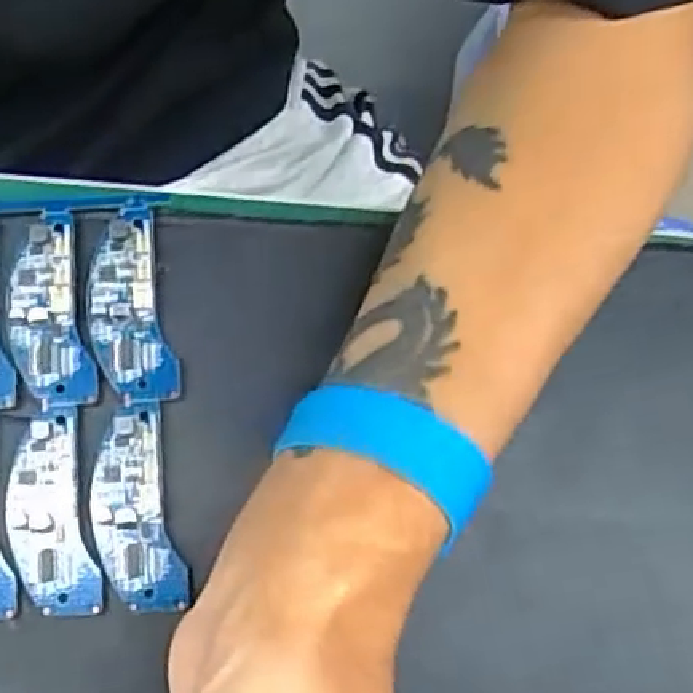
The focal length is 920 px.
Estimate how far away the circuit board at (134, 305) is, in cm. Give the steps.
Edges: (121, 208), (155, 404)
Actual size: about 6.4 cm
Size in the image = sqrt((155 - 121)^2 + (404 - 208)^2) = 199 px
Distance = focal length * actual size / size in the image = 920 * 6.4 / 199 = 29.6 cm
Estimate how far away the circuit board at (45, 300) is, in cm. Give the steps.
Edges: (40, 214), (70, 408)
Actual size: about 6.4 cm
Size in the image = sqrt((70 - 40)^2 + (408 - 214)^2) = 196 px
Distance = focal length * actual size / size in the image = 920 * 6.4 / 196 = 30.0 cm
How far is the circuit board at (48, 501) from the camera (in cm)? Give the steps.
Edges: (34, 416), (64, 616)
Actual size: about 6.2 cm
Size in the image = sqrt((64 - 34)^2 + (616 - 416)^2) = 202 px
Distance = focal length * actual size / size in the image = 920 * 6.2 / 202 = 28.2 cm
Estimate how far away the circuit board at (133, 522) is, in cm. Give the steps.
Edges: (116, 411), (153, 613)
Actual size: about 6.3 cm
Size in the image = sqrt((153 - 116)^2 + (613 - 411)^2) = 205 px
Distance = focal length * actual size / size in the image = 920 * 6.3 / 205 = 28.3 cm
